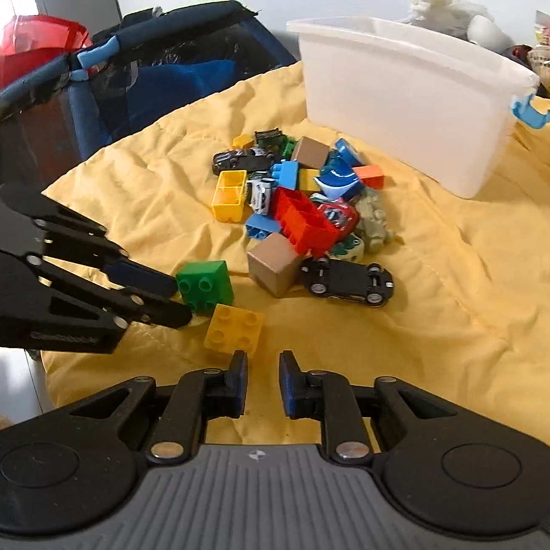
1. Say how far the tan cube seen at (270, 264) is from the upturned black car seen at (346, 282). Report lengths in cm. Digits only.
5.3
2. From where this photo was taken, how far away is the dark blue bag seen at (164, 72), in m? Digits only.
0.619
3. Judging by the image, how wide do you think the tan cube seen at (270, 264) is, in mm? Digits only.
39
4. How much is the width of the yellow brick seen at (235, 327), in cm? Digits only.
3.1
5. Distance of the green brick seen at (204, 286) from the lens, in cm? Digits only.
20.7
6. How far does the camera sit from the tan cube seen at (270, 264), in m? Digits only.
0.210
